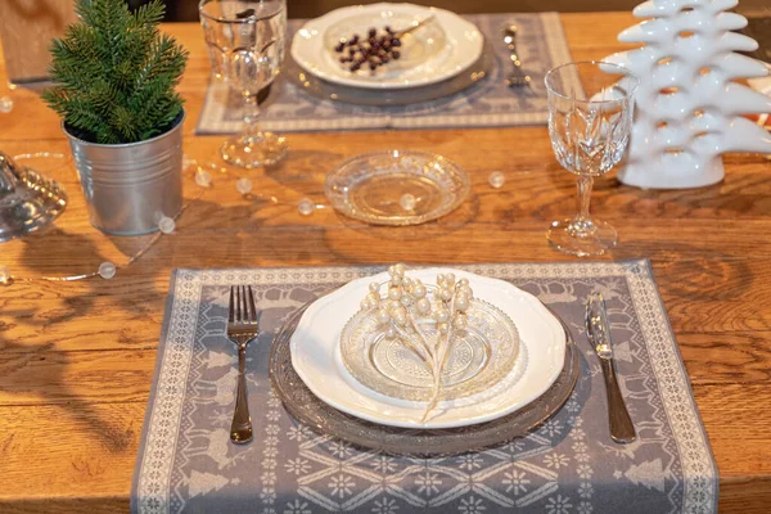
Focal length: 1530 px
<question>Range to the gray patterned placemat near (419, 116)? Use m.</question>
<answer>1.9 m.</answer>
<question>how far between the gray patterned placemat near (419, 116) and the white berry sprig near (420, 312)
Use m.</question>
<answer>0.5 m.</answer>
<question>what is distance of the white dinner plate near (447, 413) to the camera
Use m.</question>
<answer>1.4 m.</answer>
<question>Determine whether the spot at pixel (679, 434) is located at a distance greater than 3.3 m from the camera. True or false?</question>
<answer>False.</answer>
